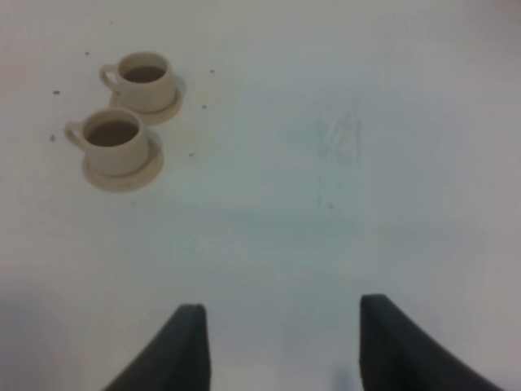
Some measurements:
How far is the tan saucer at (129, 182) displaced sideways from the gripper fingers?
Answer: Looks like 11.7 cm to the left.
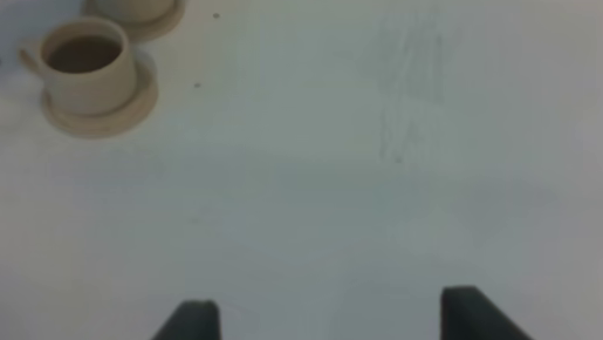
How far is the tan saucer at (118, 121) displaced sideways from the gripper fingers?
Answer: Looks like 11.0 cm to the left.
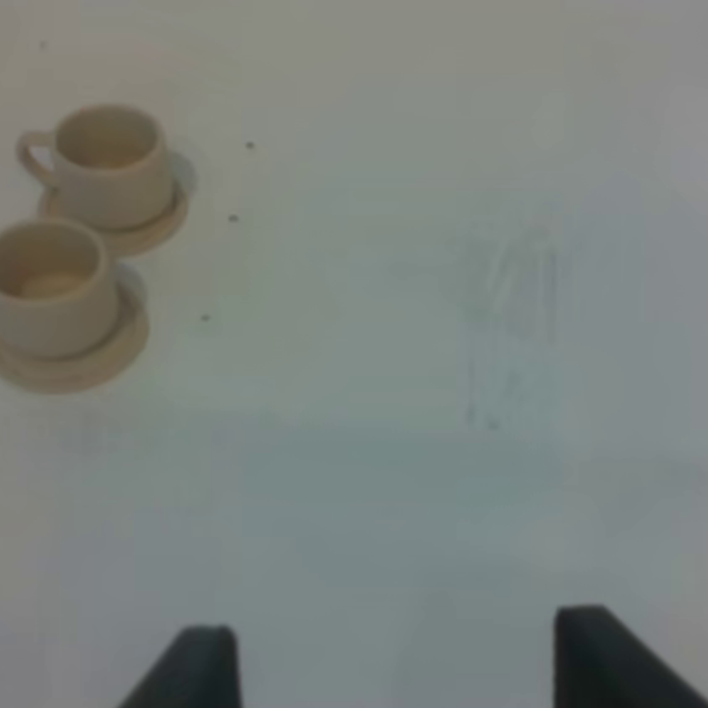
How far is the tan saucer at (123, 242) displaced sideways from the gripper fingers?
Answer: Looks like 10.5 cm to the left.
